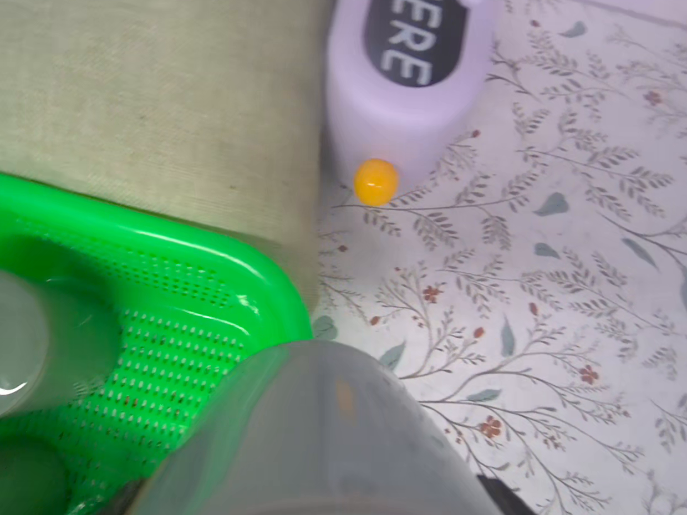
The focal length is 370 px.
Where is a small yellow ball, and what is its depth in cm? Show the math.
Location: (376, 180)
Edges: (354, 180), (397, 185)
Apparent size = sqrt((397 - 354)^2 + (185 - 180)^2) = 43 px
Actual size ≈ 3.0 cm
Depth = focal length * actual size / apparent size = 370 * 3.0 / 43 = 25.8 cm
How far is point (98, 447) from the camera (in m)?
0.281
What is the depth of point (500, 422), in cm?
29.4
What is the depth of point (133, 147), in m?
0.205
